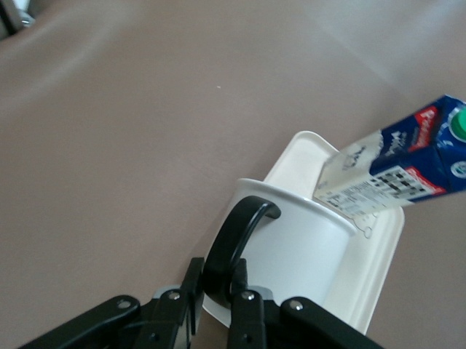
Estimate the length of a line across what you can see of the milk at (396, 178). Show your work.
Physical span ≈ 9.6 cm
Edge pixels: (383, 128), (404, 206)
Apparent span = √((404 - 383)² + (206 - 128)²) = 81 px
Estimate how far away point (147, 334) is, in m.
0.09
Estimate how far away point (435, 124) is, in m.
0.27
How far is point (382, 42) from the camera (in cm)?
62.0
